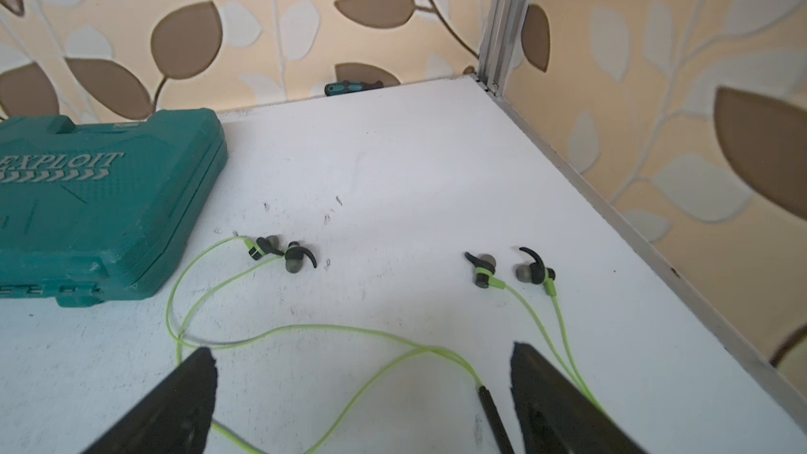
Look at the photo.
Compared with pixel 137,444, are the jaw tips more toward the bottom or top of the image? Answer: top
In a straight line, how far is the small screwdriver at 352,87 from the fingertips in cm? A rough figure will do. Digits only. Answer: 44
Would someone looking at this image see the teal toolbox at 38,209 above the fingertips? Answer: yes
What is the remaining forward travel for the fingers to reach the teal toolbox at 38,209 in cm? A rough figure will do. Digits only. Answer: 16
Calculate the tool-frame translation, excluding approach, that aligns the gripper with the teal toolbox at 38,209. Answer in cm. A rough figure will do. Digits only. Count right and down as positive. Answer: (-26, 5)
